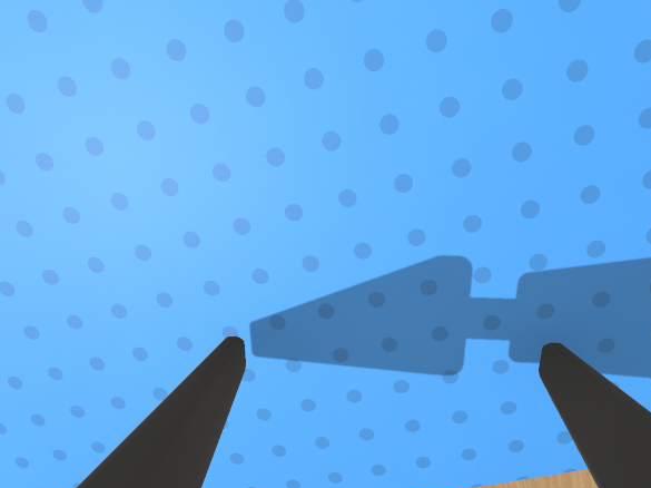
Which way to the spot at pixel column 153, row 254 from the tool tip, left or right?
left
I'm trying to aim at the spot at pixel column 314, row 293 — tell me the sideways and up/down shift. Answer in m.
0.025 to the left / 0.018 up
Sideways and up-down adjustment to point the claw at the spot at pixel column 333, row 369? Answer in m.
0.019 to the left / 0.009 down
